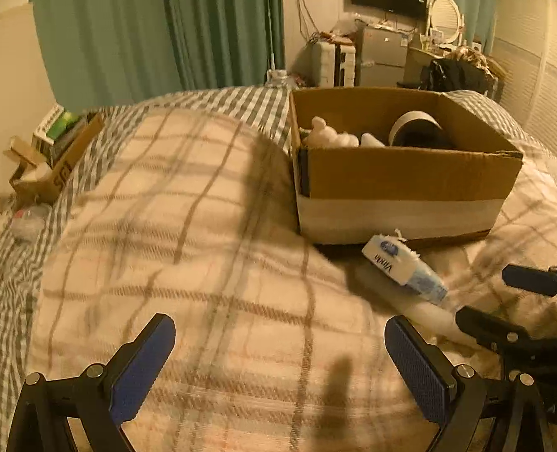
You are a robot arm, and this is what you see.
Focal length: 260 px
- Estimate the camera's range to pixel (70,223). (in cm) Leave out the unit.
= 19.6
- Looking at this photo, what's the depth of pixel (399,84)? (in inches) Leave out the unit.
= 56.8
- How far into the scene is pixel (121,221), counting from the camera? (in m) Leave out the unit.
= 0.177
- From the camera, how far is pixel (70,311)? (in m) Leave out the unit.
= 0.134
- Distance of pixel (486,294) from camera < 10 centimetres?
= no
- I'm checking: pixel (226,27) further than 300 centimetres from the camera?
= no
